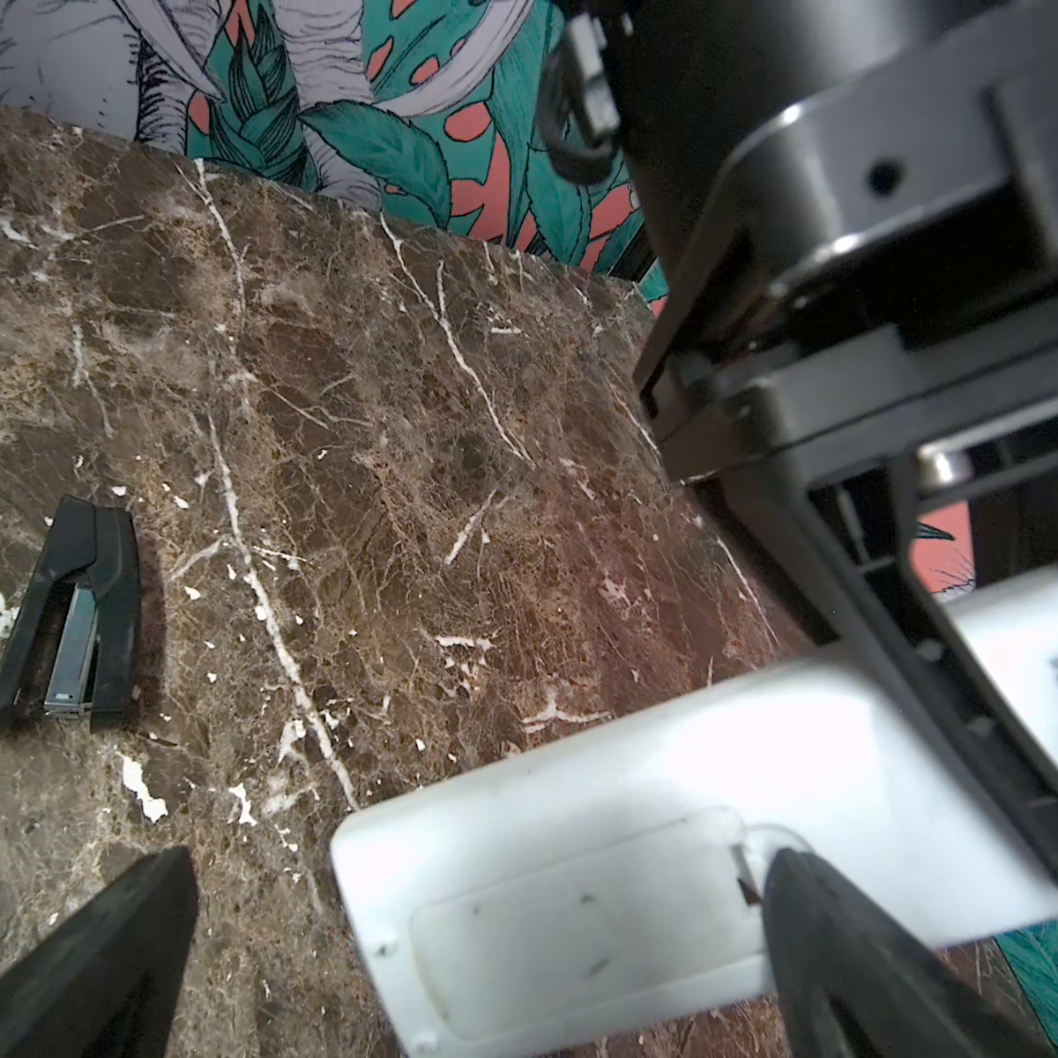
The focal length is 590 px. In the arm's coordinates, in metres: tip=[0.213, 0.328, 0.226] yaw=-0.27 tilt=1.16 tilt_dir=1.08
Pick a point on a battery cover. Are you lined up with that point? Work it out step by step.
Battery cover: pixel (571, 914)
Going straight down, the gripper lands at: (430, 902)
Offset right in the image ~ 0.020 m
Offset up in the image ~ -0.003 m
Image right, in the arm's axes = (cos(yaw), sin(yaw)) = (cos(-0.27), sin(-0.27)) = (0.964, -0.267)
Image up, in the arm's axes = (-sin(yaw), cos(yaw)) = (0.267, 0.964)
Move = offset right * image right + offset up * image up = 0.020 * (0.964, -0.267) + (-0.003) * (0.267, 0.964) = (0.018, -0.008) m
Goal = tip + move = (0.213, 0.328) + (0.018, -0.008) = (0.231, 0.320) m
Length of the move = sqrt(0.018**2 + (-0.008)**2) = 0.01970 m
Lined up (within 0.02 m)? 0.01970 < 0.02, so yes
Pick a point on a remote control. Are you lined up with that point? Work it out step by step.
Remote control: pixel (598, 733)
Going straight down, the gripper lands at: (430, 902)
Offset right in the image ~ 0.022 m
Offset up in the image ~ 0.023 m
Image right, in the arm's axes = (cos(yaw), sin(yaw)) = (cos(-0.27), sin(-0.27)) = (0.964, -0.267)
Image up, in the arm's axes = (-sin(yaw), cos(yaw)) = (0.267, 0.964)
Move = offset right * image right + offset up * image up = 0.022 * (0.964, -0.267) + 0.023 * (0.267, 0.964) = (0.027, 0.016) m
Goal = tip + move = (0.213, 0.328) + (0.027, 0.016) = (0.240, 0.344) m
Length of the move = sqrt(0.027**2 + 0.016**2) = 0.031 m
Lined up (within 0.02 m)? 0.031 >= 0.02, so no
